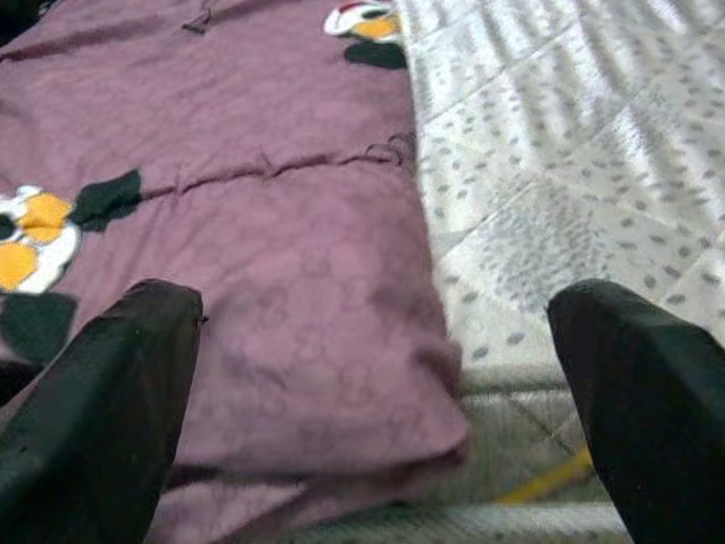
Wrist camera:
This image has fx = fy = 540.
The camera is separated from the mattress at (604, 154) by 13.4 inches.
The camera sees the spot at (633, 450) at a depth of 3.1 inches.
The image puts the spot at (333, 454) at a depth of 8.1 inches.
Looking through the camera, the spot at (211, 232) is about 10.9 inches away.
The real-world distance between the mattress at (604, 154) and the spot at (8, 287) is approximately 13.9 inches.
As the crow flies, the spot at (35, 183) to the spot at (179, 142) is 3.9 inches.
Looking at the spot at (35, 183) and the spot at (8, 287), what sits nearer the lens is the spot at (8, 287).
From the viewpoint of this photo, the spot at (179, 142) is 14.6 inches away.
